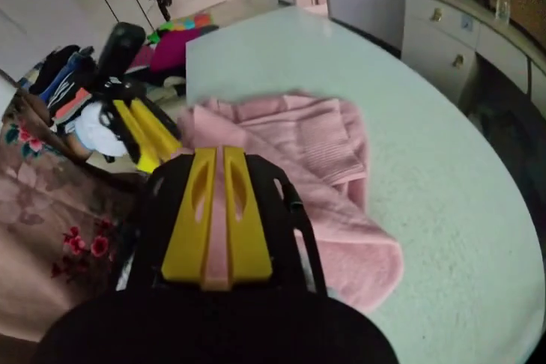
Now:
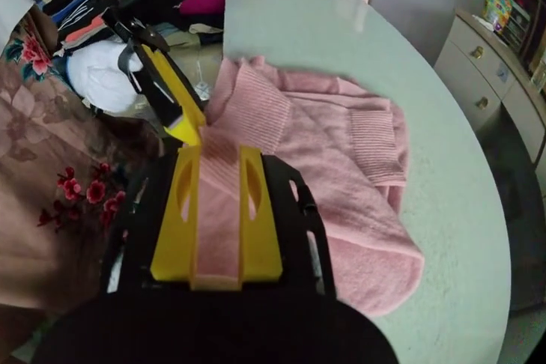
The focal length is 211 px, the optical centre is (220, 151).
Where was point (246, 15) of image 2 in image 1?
[205, 59]
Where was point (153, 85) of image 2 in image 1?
moved
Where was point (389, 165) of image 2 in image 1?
[343, 161]
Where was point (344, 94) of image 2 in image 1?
[293, 109]
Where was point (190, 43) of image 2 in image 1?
[168, 96]
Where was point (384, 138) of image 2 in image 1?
[335, 138]
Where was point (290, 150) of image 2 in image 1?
hidden
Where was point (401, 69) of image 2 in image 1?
[350, 64]
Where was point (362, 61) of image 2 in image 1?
[311, 70]
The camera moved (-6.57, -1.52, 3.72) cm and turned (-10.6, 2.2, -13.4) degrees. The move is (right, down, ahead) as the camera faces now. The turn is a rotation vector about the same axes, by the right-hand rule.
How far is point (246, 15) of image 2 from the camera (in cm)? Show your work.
Match in image 1: (205, 59)
Lens distortion: too large to triangulate
Estimated depth ≈ 51.7 cm
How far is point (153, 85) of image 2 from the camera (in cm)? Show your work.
Match in image 1: it moved, so can't triangulate
Estimated depth ≈ 17.3 cm
